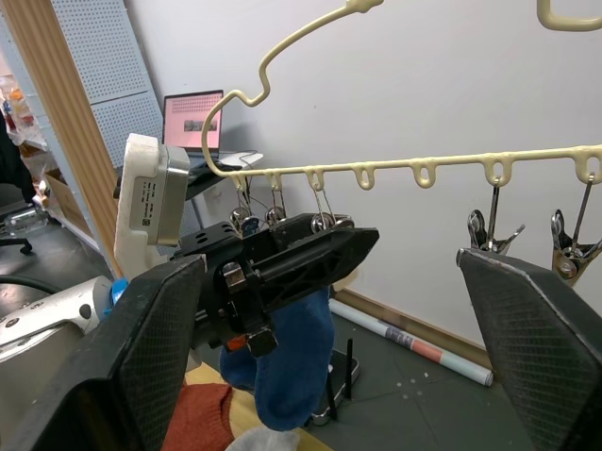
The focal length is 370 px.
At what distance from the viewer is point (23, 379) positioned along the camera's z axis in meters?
0.175

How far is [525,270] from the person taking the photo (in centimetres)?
7.8

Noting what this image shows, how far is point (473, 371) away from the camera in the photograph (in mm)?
1112

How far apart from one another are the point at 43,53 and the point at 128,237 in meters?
0.364

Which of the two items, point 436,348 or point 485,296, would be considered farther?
point 436,348

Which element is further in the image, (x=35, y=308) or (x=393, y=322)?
(x=393, y=322)

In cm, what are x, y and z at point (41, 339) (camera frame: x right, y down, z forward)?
(-12.8, 5.6, 17.9)

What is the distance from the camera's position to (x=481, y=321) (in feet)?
0.311

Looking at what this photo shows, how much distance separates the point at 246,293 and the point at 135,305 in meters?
0.118

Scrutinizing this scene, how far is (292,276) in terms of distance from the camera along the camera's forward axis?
194 mm

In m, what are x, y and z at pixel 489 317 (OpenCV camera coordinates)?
(0.046, 0.023, 0.090)

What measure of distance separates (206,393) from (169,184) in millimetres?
319

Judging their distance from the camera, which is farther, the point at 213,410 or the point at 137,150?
the point at 213,410

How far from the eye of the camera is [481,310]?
0.094m

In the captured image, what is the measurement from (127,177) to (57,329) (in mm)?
92

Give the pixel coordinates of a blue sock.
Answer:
(286,362)

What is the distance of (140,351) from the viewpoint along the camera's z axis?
6.5cm

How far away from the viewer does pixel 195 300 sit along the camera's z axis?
0.098 metres
